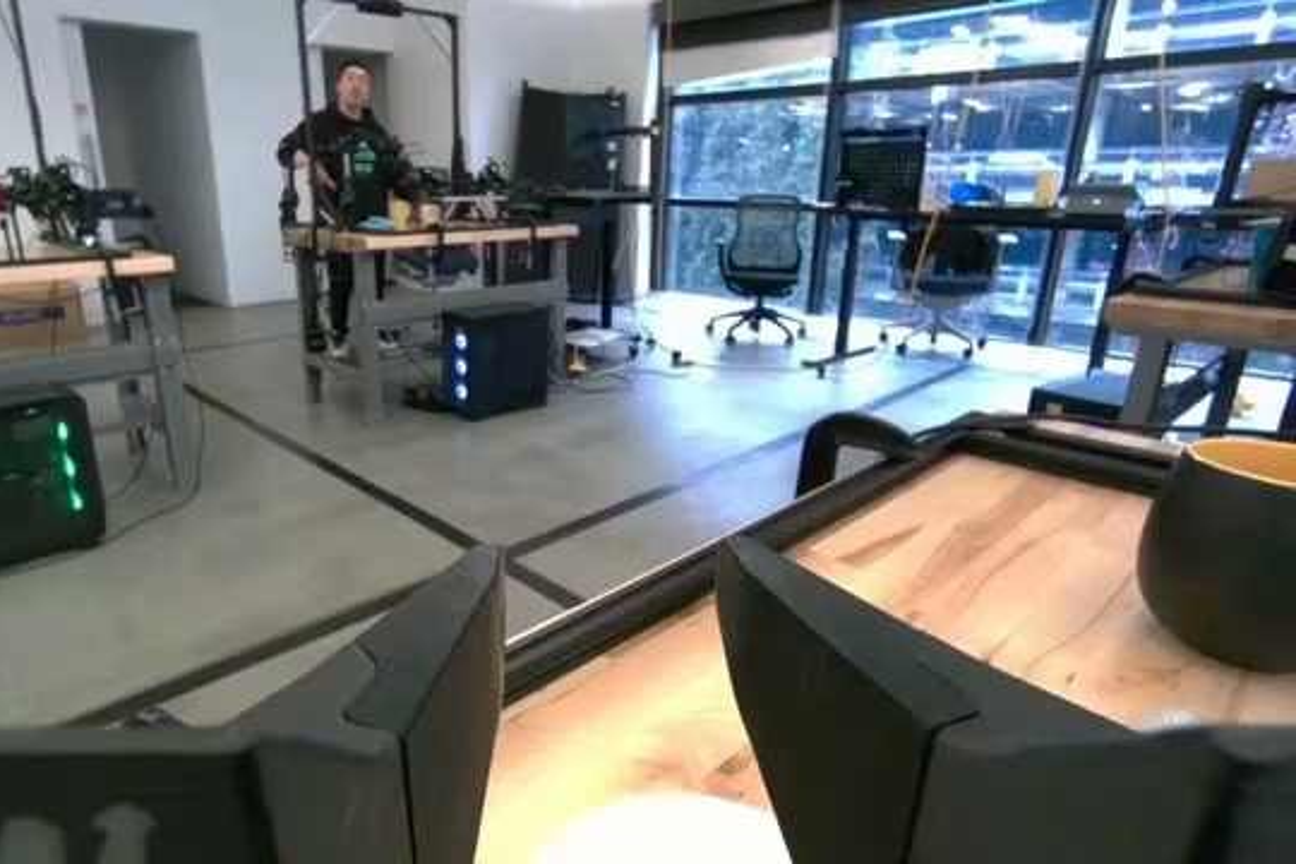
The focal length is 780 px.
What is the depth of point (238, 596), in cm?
189.0
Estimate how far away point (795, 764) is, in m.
0.081
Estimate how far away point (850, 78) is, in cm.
438.8
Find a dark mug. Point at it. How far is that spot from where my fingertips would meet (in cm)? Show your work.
Where the fingertips would meet: at (608, 575), depth ≈ 11.0 cm
Dark mug: at (1218, 538), depth ≈ 39.7 cm
Ahead = object depth - fingertip depth = 39.7 - 11.0 = 28.7 cm
Right of the fingertips ≈ 34.2 cm
Down from the fingertips ≈ 3.2 cm
Straight-line distance = sqrt(ahead^2 + right^2 + down^2) = sqrt(28.7^2 + 34.2^2 + 3.2^2) = 44.8 cm
